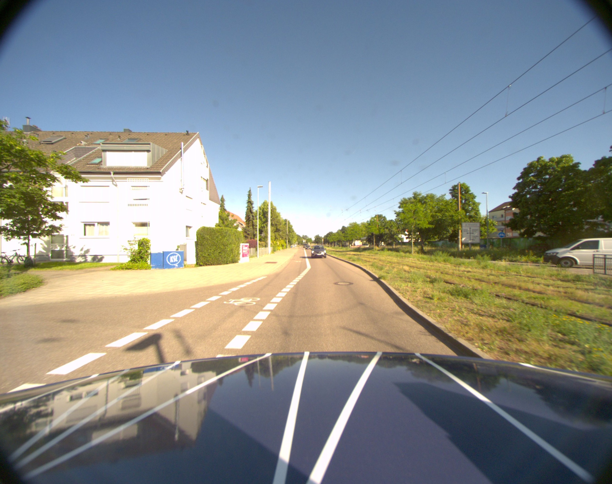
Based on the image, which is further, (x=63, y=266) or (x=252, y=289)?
(x=63, y=266)

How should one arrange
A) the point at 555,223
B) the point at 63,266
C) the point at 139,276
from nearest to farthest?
1. the point at 139,276
2. the point at 63,266
3. the point at 555,223

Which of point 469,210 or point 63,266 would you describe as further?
point 469,210

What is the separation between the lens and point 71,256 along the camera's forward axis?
54.1ft

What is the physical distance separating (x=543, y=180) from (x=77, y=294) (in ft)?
123

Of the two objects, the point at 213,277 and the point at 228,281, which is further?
the point at 213,277

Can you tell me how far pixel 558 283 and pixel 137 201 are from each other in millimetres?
25644

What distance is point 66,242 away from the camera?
676 inches

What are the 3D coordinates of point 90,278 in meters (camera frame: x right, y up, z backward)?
(-10.38, -1.61, -10.28)

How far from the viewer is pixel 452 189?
38022 mm

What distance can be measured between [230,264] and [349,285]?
34.8 feet

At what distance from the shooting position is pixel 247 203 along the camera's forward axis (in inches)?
1591

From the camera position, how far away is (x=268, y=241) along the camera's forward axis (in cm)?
4224

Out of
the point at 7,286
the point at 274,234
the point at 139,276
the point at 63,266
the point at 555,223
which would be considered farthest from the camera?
the point at 274,234

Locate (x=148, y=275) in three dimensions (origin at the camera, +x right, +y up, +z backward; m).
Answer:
(-8.36, -1.64, -11.31)

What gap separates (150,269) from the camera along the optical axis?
1246cm

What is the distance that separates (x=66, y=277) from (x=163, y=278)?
4484mm

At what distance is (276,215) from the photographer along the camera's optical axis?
54393 millimetres

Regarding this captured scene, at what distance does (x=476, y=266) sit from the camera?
14.8m

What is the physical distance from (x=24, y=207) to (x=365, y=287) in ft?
46.4

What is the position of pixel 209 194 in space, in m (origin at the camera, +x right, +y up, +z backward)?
(-11.11, 5.64, -24.42)

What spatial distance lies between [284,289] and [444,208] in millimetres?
34547

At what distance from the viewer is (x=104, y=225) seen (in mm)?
16886
